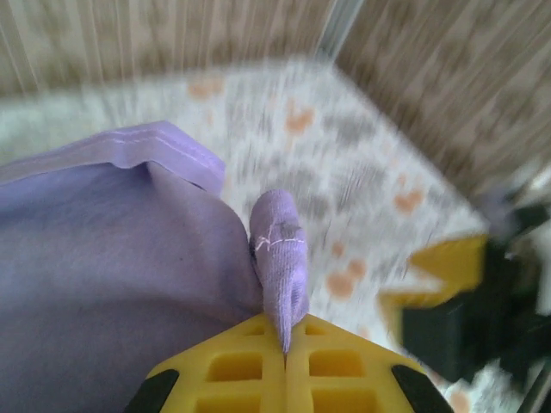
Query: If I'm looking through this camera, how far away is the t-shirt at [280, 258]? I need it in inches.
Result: 3.4
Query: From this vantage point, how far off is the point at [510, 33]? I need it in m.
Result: 0.534
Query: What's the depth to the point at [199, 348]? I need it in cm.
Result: 7.2
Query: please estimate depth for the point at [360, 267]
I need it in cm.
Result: 48.1
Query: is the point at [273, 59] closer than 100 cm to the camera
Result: Yes
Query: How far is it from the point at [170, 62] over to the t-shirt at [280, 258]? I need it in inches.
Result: 23.7
